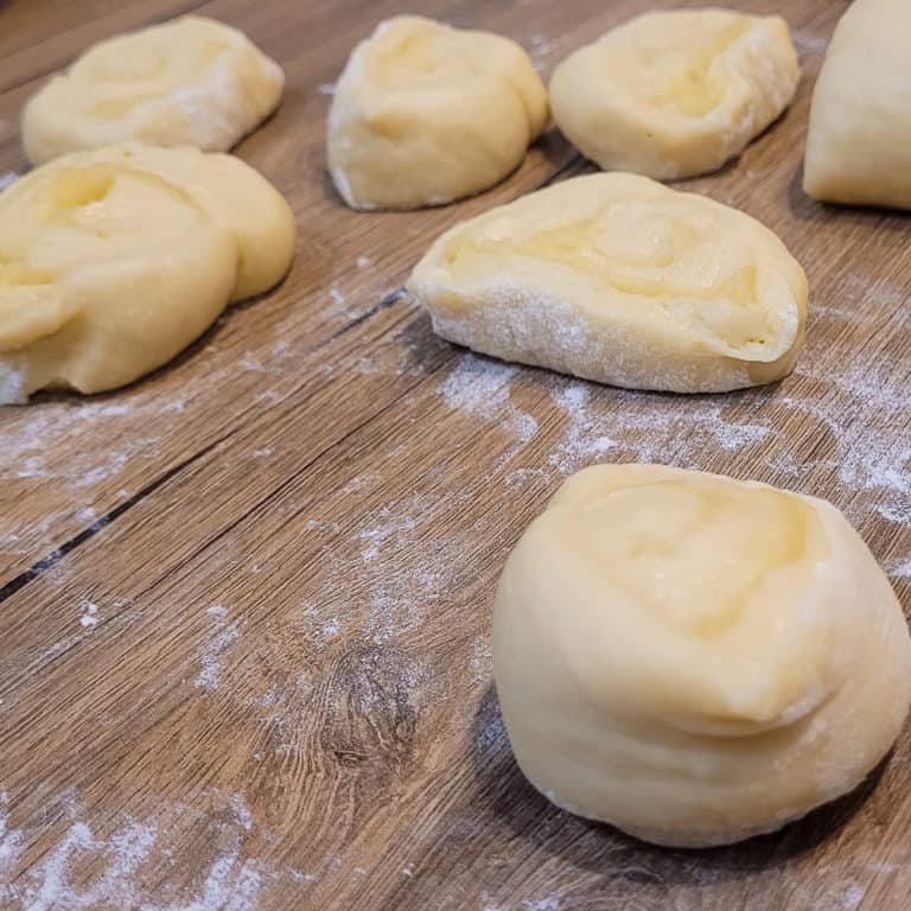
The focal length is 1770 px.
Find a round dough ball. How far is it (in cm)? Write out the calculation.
Location: (698, 655)
Edges: (494, 611), (909, 699)
Size in the image = √((909 − 494)² + (699 − 611)²) = 424 px
True size ≈ 6.7 cm
Depth = focal length × true size ÷ size in the image = 1770 × 6.7 ÷ 424 = 28.0 cm
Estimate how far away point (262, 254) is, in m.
0.403
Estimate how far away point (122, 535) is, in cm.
35.1
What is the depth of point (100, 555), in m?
0.348
